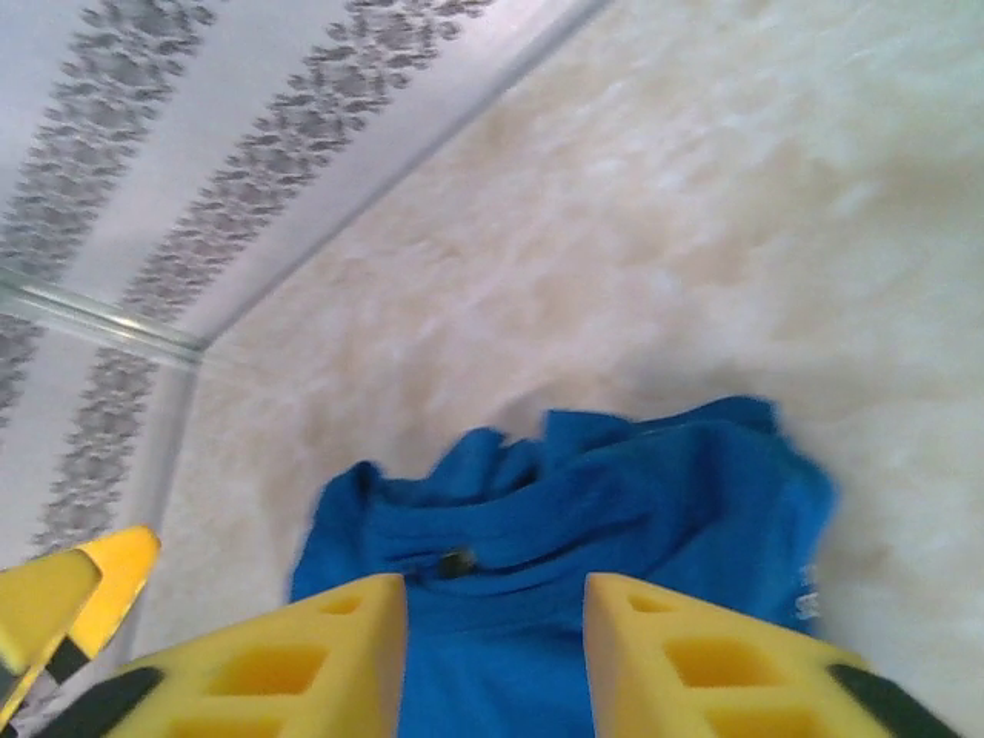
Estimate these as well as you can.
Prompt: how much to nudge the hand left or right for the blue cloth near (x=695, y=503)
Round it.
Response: right: 6 cm

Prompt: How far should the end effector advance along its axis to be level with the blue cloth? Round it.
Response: approximately 8 cm

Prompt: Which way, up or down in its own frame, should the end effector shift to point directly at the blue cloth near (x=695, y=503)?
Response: down

